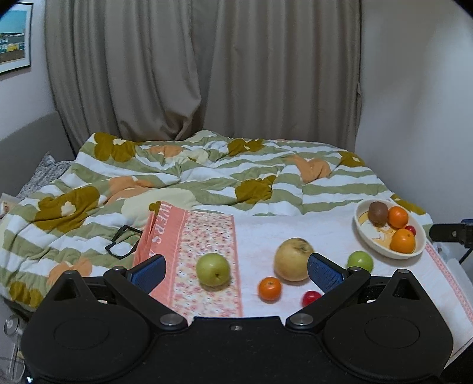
Query: Looking at a see-through print of this image from behind, is the yellow pear to the left or right of the green apple?
Result: left
Query: If the green apple is nudged a bit to the left in the camera view, does the horizontal gap between it and the yellow pear shrink?
Result: no
